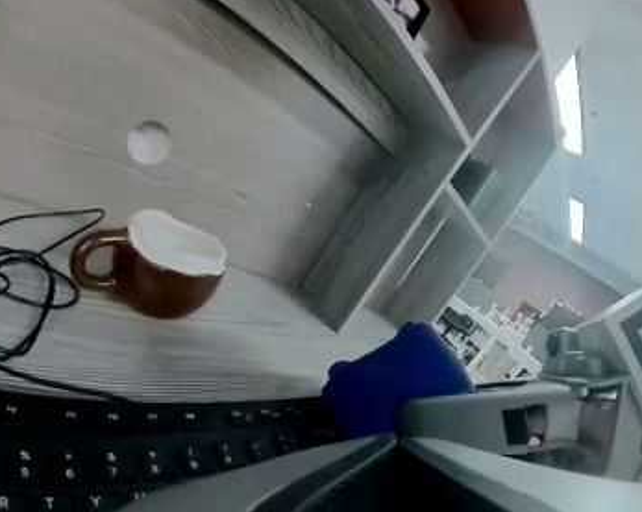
[INFO] the spot at pixel (x=393, y=167) camera range (meters): 0.44
[INFO] the spot at pixel (x=326, y=200) distance to camera (meters): 0.46
[INFO] the spot at pixel (x=511, y=252) compared to the spot at pixel (x=628, y=291), nearer: spot at pixel (x=628, y=291)
[INFO] viewer distance to the spot at pixel (x=552, y=233) (meters): 4.08
[INFO] the spot at pixel (x=430, y=252) depth (meters): 0.63
[INFO] the spot at pixel (x=393, y=167) → the spot at pixel (x=552, y=233) length (meters): 5.50
[INFO] the spot at pixel (x=557, y=228) depth value (meters): 3.90
